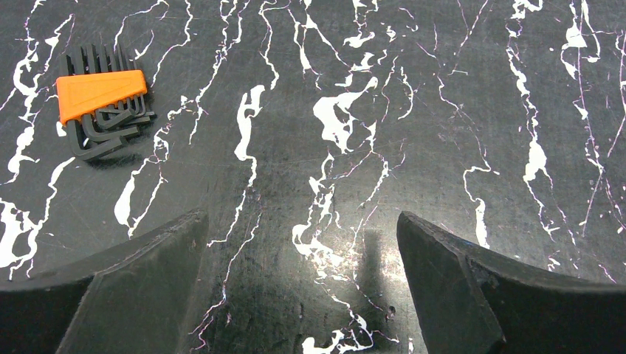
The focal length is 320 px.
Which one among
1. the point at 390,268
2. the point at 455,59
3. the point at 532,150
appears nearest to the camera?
the point at 390,268

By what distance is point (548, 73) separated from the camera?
21.5cm

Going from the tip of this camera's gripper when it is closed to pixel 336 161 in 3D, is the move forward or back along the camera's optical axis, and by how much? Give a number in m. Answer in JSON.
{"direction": "forward", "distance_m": 0.038}

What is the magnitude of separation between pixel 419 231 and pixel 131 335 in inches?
3.97

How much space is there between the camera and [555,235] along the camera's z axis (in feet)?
0.583

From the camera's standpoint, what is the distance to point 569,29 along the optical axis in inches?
9.00

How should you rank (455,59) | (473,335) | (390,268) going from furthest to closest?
(455,59) > (390,268) > (473,335)

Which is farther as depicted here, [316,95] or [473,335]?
[316,95]

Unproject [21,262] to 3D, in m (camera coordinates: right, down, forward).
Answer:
(-0.148, 0.042, 0.163)

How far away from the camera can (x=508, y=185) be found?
0.612ft

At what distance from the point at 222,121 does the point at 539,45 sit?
0.742 ft

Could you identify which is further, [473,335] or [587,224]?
[587,224]

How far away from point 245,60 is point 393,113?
0.102 metres

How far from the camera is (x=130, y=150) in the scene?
18.5 cm

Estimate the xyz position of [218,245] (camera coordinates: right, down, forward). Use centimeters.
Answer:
(-4.7, 3.5, 17.0)

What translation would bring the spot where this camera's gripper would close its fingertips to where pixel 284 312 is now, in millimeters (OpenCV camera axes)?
(-9, 49, 10)

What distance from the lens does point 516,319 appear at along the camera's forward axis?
2.61 inches

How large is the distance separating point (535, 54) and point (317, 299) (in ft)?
0.727

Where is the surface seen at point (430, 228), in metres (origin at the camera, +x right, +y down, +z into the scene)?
(0.046, 0.018, 0.119)

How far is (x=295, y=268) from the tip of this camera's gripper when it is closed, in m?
0.034

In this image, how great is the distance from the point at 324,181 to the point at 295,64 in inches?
3.25

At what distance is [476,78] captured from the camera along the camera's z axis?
0.693ft

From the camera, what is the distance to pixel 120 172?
181 millimetres

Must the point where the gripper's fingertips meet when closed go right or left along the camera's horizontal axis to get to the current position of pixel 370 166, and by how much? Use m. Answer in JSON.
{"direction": "right", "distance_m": 0.039}

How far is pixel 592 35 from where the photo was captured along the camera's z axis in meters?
0.228

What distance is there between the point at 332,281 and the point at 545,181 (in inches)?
5.57
